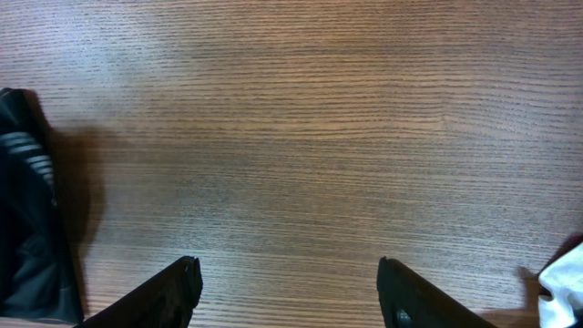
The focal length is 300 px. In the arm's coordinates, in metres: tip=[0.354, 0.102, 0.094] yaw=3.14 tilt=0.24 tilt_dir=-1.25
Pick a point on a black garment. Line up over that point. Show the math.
Black garment: pixel (39, 294)
Spot straight below the gripper: (301, 183)
Offset right in the image ≈ -0.201 m
Offset up in the image ≈ -0.092 m
Image right, in the arm's axes = (cos(yaw), sin(yaw)) = (cos(3.14), sin(3.14)) = (-1.000, 0.002)
Image up, in the arm's axes = (-sin(yaw), cos(yaw)) = (-0.002, -1.000)
Move = offset right × image right + offset up × image up = -0.201 × (-1.000, 0.002) + (-0.092) × (-0.002, -1.000) = (0.201, 0.092) m
Target = tip + move = (0.354, 0.102) + (0.201, 0.092) = (0.555, 0.194) m
Distance to move = √(0.201² + 0.092²) = 0.221 m
Lined up before moving (within 0.02 m)? 0.221 ≥ 0.02, so no
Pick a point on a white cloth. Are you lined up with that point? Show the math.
White cloth: pixel (561, 276)
Spot straight below the gripper: (301, 183)
Offset right in the image ≈ 0.170 m
Offset up in the image ≈ -0.057 m
Image right, in the arm's axes = (cos(yaw), sin(yaw)) = (cos(3.14), sin(3.14)) = (-1.000, 0.002)
Image up, in the arm's axes = (-sin(yaw), cos(yaw)) = (-0.002, -1.000)
Move = offset right × image right + offset up × image up = 0.170 × (-1.000, 0.002) + (-0.057) × (-0.002, -1.000) = (-0.170, 0.057) m
Target = tip + move = (0.354, 0.102) + (-0.170, 0.057) = (0.184, 0.159) m
Distance to move = √((-0.170)² + 0.057²) = 0.179 m
Lined up (within 0.02 m)? 0.179 ≥ 0.02, so no
